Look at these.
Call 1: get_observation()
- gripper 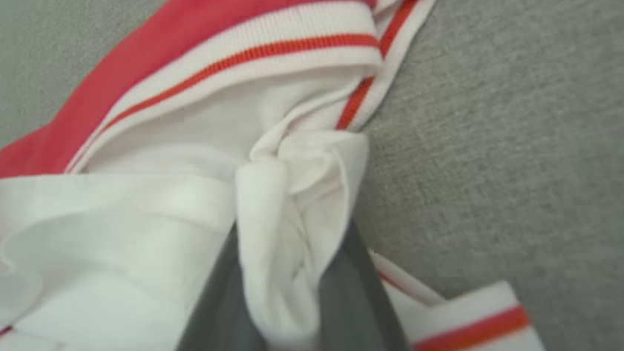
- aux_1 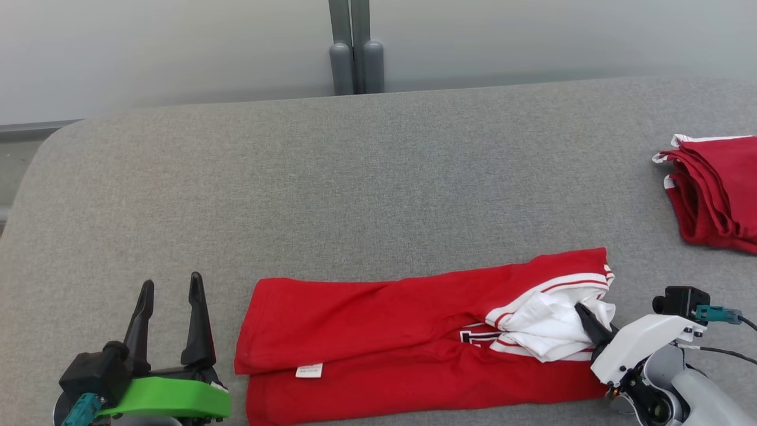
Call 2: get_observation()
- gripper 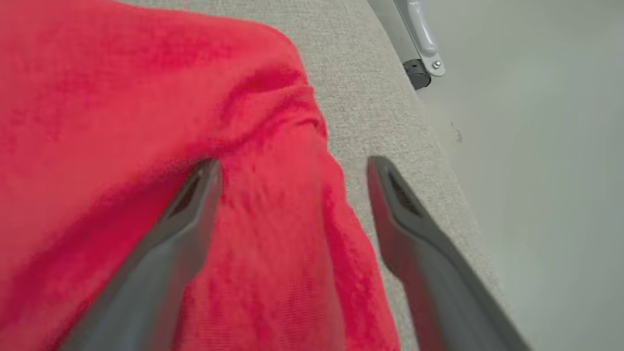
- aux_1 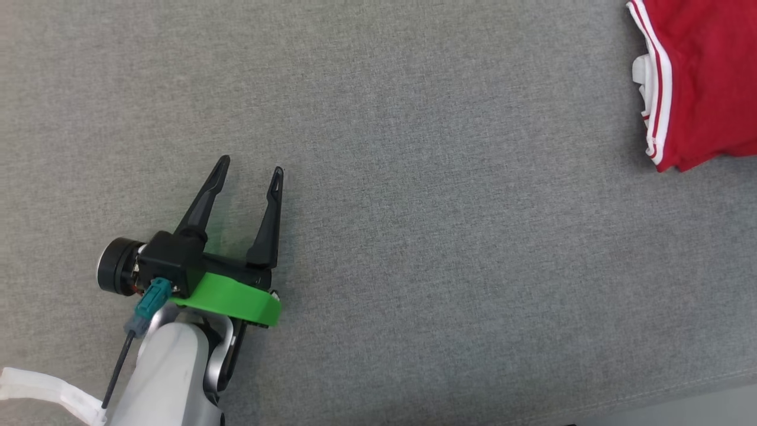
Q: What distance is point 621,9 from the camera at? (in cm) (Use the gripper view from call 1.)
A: 7.6cm
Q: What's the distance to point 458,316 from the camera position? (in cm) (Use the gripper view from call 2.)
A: 7.0cm
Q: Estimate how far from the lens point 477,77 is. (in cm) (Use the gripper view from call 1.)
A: 8.7cm
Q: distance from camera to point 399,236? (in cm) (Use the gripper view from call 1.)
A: 9.1cm
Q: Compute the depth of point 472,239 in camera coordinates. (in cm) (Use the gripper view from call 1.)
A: 8.4cm
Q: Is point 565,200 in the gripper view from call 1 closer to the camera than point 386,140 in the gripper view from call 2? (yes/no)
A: yes
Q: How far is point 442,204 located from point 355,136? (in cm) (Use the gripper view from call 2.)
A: 6.5cm
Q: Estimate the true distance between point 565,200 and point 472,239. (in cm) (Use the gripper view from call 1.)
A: 1.9cm
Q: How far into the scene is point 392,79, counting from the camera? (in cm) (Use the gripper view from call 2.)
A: 26.1cm
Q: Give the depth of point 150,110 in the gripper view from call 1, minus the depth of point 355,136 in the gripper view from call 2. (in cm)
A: -12.6cm
